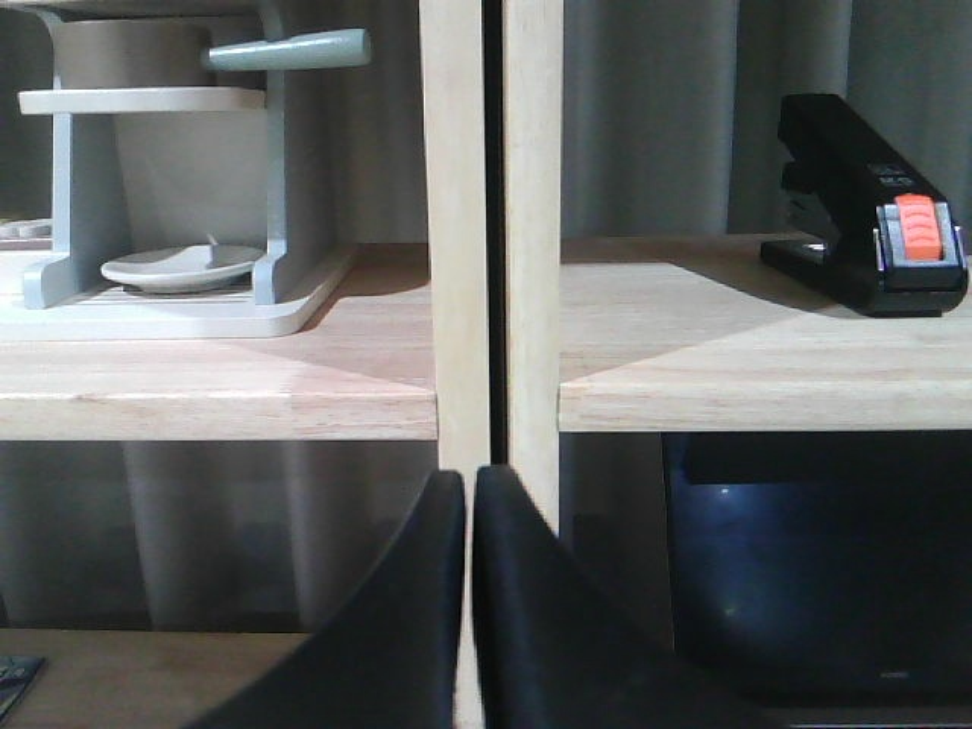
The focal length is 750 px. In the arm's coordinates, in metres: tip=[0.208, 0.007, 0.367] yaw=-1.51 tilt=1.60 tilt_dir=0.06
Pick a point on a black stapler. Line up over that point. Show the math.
Black stapler: at (889, 257)
Going straight down, the gripper lands at: (474, 689)
Gap right in the image ≈ 0.189 m
Gap up in the image ≈ 0.217 m
Image right, in the arm's axes = (cos(yaw), sin(yaw)) = (cos(-1.51), sin(-1.51)) = (0.061, -0.998)
Image up, in the arm's axes = (-sin(yaw), cos(yaw)) = (0.998, 0.061)
Move = gap right · image right + gap up · image up = 0.189 · (0.061, -0.998) + 0.217 · (0.998, 0.061) = (0.228, -0.175) m
Target = tip + move = (0.208, 0.007) + (0.228, -0.175) = (0.436, -0.168) m
Distance to move = √(0.228² + (-0.175)²) = 0.287 m
Lined up before moving (within 0.02 m)? 0.287 ≥ 0.02, so no
